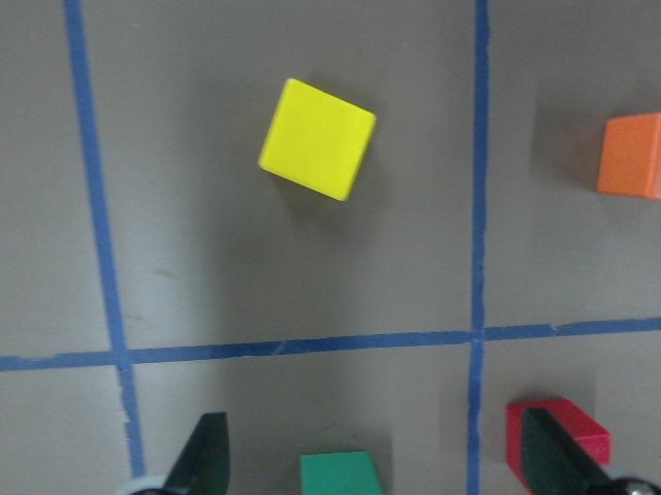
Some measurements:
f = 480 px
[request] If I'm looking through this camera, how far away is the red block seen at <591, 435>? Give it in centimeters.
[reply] 30.4 centimeters
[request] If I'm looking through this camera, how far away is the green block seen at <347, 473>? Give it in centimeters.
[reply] 31.5 centimeters
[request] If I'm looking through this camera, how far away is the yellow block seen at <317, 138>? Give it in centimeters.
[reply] 25.3 centimeters
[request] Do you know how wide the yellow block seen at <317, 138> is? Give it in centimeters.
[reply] 5.1 centimeters
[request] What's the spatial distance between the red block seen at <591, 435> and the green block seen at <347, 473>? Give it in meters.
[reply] 0.158 meters
